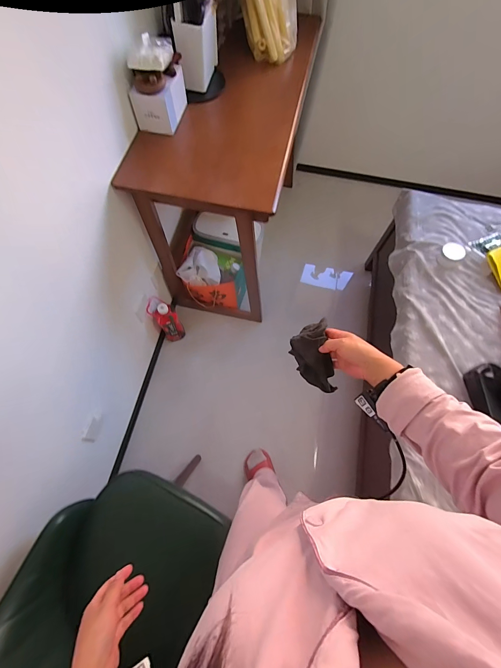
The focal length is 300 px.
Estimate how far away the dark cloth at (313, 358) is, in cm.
55.3
